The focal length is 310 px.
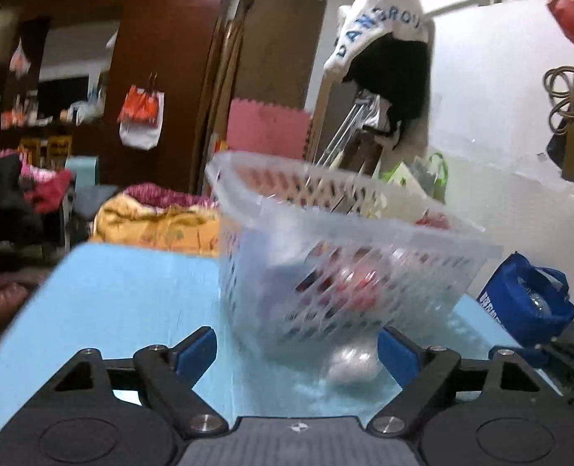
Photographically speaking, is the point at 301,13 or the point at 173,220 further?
the point at 301,13

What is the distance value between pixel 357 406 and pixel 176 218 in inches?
38.82

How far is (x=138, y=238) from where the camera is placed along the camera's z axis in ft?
2.97

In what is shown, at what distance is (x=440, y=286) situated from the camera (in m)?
0.26

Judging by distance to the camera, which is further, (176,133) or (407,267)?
(176,133)

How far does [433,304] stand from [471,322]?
0.474 ft

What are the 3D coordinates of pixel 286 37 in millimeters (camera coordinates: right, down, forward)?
(-19, -1805, 2442)

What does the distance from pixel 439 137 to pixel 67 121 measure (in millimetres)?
2612

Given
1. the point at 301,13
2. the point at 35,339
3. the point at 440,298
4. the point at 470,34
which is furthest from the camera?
the point at 301,13

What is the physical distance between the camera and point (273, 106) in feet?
8.58

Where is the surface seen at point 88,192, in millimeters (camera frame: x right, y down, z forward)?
(-906, -204, 1200)

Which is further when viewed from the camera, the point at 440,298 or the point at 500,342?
the point at 500,342

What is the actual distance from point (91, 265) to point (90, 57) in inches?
117.82

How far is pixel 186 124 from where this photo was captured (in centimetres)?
215.4

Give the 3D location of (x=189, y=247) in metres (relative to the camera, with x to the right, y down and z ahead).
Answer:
(-0.288, 0.040, 0.882)

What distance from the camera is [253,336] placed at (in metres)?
0.23

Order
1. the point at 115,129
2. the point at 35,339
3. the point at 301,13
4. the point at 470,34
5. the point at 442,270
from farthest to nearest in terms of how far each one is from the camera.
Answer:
1. the point at 301,13
2. the point at 115,129
3. the point at 470,34
4. the point at 442,270
5. the point at 35,339

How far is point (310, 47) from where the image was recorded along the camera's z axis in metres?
2.51

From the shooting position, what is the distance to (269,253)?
0.640 feet

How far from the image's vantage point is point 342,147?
1.89m

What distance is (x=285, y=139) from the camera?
2734 mm

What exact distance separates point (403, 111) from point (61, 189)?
1.37 meters

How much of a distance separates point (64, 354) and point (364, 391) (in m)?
0.24
